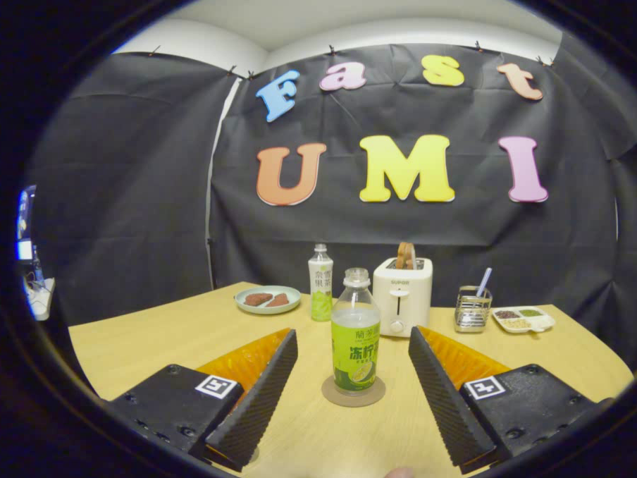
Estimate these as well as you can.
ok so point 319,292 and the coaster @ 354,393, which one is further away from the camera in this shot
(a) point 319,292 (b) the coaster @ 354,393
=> a
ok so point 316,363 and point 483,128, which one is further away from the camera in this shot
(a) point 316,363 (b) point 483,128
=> b
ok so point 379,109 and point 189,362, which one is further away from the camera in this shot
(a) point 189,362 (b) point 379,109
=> b
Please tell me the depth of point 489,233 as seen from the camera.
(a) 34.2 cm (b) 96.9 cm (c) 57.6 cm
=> c
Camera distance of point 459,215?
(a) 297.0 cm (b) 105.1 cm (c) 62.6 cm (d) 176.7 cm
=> c
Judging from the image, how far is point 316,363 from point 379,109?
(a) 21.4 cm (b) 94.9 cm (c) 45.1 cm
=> b
